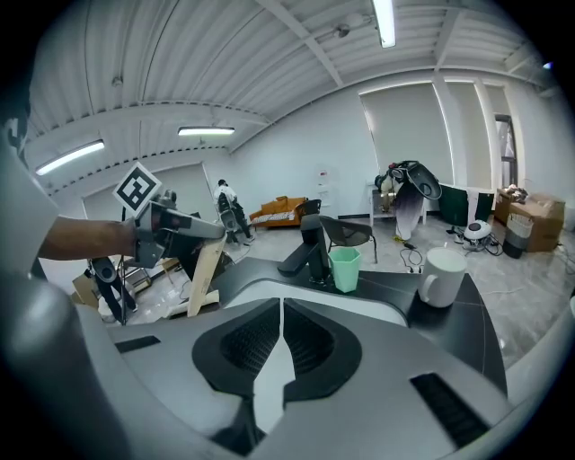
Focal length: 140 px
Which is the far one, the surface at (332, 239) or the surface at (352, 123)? surface at (352, 123)
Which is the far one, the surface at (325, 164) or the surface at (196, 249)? surface at (325, 164)
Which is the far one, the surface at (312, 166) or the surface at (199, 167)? surface at (199, 167)
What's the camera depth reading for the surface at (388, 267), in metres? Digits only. 1.23
